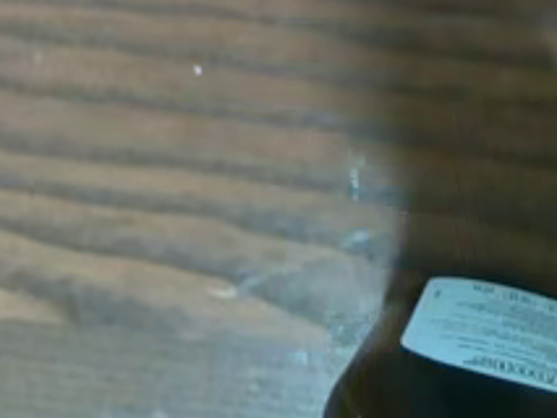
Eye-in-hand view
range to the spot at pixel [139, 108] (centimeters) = 19.0
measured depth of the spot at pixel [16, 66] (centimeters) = 19.6
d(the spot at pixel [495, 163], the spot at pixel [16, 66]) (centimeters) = 10.3
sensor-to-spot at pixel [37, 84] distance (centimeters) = 19.5
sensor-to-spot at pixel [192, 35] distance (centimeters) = 18.5
